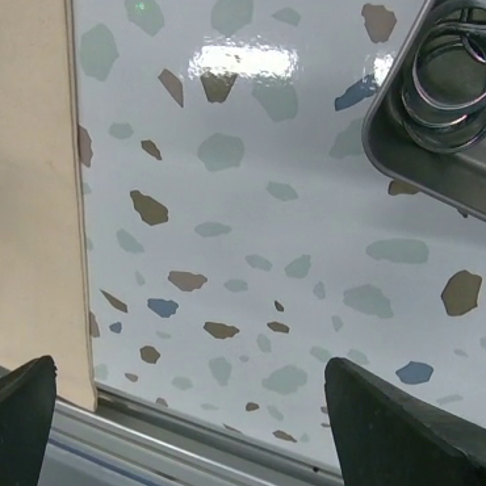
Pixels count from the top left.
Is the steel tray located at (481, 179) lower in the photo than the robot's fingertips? No.
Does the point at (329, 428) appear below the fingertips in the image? Yes.
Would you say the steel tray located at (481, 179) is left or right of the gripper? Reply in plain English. Right, judging by the image.
